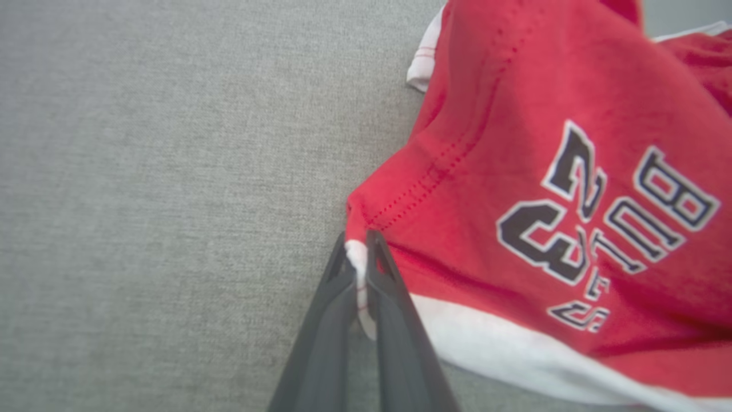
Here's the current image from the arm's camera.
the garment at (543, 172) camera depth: 6.9 centimetres
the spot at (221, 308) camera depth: 8.9 centimetres
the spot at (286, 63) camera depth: 13.6 centimetres
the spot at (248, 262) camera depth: 9.5 centimetres
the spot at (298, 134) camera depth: 11.9 centimetres
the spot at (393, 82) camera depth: 14.3 centimetres
